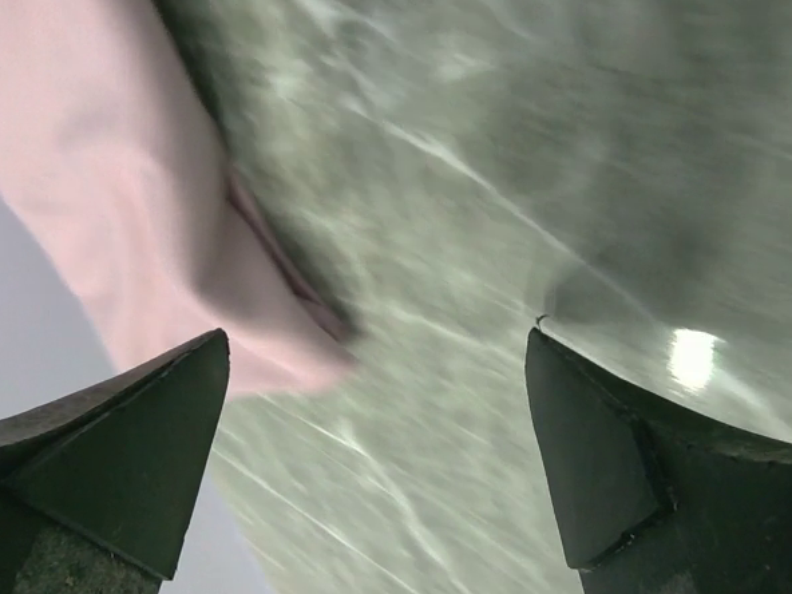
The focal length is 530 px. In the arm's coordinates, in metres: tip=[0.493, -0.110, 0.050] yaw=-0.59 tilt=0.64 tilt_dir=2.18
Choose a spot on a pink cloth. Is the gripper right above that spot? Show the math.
Pink cloth: at (80, 115)
Where the gripper would land: (439, 283)
Error right in the picture ≈ -0.128 m
Error up in the picture ≈ 0.041 m
Picture right, in the arm's axes = (cos(yaw), sin(yaw)) = (cos(-0.59), sin(-0.59)) = (0.831, -0.556)
Picture up, in the arm's axes = (-sin(yaw), cos(yaw)) = (0.556, 0.831)
Move = error right × picture right + error up × picture up = -0.128 × (0.831, -0.556) + 0.041 × (0.556, 0.831) = (-0.084, 0.105) m
New position = tip + move = (0.493, -0.110) + (-0.084, 0.105) = (0.409, -0.005) m
Length of the move = √((-0.084)² + 0.105²) = 0.134 m
Lined up (within 0.02 m)? 0.134 ≥ 0.02, so no
